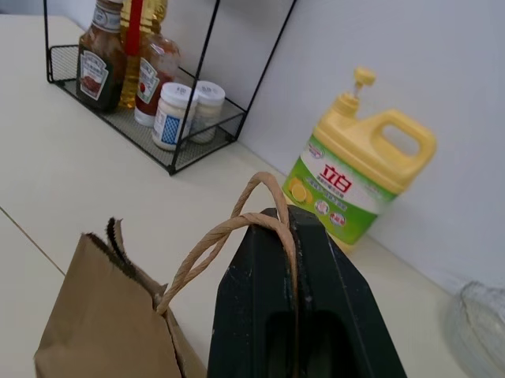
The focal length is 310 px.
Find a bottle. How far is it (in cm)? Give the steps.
Location: (349, 171)
Edges: (318, 125), (396, 196)
Apparent size = √((396 - 318)² + (196 - 125)²) = 105 px
Physical size ≈ 14.0 cm
Distance = focal length · physical size / apparent size = 310 · 14.0 / 105 = 41.3 cm
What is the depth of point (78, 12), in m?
0.74
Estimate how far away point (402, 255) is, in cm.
55.0
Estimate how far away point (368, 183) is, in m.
0.41
